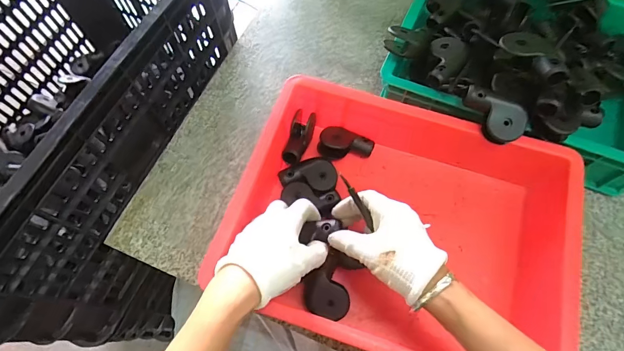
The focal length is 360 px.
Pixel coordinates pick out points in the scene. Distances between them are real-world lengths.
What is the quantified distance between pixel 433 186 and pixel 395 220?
6.00 inches

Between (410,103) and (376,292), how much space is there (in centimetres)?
23.7

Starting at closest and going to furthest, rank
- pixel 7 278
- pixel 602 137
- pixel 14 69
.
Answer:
pixel 7 278
pixel 602 137
pixel 14 69

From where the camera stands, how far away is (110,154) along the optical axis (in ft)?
1.411

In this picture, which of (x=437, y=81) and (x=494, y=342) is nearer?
(x=494, y=342)

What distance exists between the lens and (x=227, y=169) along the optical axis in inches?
18.98

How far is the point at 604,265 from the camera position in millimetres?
430

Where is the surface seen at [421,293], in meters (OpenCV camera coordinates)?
(0.090, 0.097, 0.299)

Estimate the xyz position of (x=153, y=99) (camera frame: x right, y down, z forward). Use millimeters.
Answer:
(-201, -96, 461)

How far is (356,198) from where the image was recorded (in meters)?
0.363

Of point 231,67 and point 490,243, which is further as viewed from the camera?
point 231,67

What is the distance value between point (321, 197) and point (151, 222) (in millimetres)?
215

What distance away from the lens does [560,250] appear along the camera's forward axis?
14.27 inches

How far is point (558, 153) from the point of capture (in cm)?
40.2

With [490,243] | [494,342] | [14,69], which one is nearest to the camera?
[494,342]

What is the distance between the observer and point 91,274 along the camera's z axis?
474mm

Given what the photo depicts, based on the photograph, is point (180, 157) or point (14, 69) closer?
point (180, 157)

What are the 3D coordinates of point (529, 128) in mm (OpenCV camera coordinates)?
(247, -54, 414)

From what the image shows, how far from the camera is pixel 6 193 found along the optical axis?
0.319 m

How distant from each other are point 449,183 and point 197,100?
36.4cm

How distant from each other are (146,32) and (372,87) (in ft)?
0.986

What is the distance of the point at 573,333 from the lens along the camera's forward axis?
1.060 ft

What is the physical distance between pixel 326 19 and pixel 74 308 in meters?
0.546
